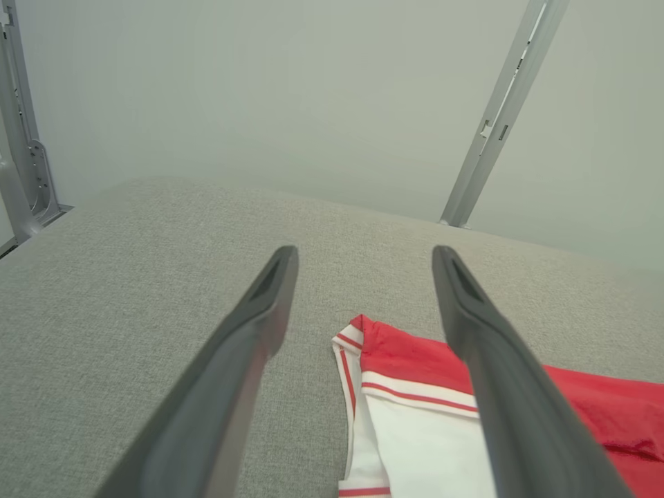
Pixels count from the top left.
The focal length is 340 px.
How far back from the lens is the surface at (425, 160) in centimeters? 77
How far back from the lens is the surface at (117, 427) in centimeters? 22
How far back from the lens is the surface at (101, 341) in centimeters? 26
How far back from the lens is the surface at (155, 283) in centimeters? 31
How far back from the lens is the surface at (77, 229) in centimeters? 37
How far back from the lens is the surface at (559, 330) in centimeters? 35
i need the depth for the surface at (295, 444)
I need it in centimeters. 22
